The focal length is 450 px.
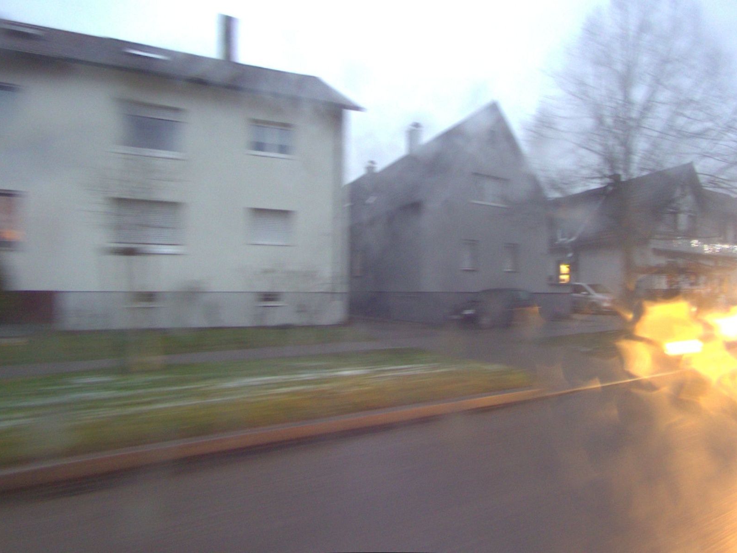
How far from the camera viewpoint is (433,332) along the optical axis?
13.2 meters

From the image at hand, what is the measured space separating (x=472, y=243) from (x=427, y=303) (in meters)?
3.43

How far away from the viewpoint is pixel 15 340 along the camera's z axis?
10.0 metres

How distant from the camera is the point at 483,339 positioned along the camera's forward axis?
1183 centimetres

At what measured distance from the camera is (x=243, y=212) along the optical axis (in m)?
14.5

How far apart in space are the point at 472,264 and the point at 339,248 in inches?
250

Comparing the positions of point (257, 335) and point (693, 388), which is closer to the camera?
point (693, 388)

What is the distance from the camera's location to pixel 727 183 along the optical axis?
1192cm

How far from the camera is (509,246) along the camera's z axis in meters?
20.2

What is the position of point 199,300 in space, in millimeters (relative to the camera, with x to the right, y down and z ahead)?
(-5131, 710, 14004)

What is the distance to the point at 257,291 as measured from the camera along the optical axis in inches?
580

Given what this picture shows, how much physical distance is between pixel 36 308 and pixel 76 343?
3526 mm

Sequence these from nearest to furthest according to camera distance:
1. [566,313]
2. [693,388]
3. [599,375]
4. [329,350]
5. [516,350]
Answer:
[693,388]
[599,375]
[329,350]
[516,350]
[566,313]

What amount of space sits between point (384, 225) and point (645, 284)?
16.0 m

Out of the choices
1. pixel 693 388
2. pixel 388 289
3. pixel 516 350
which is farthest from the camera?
pixel 388 289

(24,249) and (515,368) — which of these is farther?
(24,249)

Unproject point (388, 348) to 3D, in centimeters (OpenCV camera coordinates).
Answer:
(45, 154, 1012)

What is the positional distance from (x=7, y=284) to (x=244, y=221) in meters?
6.12

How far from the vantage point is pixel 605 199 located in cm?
1439

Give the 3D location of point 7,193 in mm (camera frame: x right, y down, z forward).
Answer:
(-9651, -2117, 12493)

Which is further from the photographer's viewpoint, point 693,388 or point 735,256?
point 735,256

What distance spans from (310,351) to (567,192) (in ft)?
33.7

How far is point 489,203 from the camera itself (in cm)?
1937
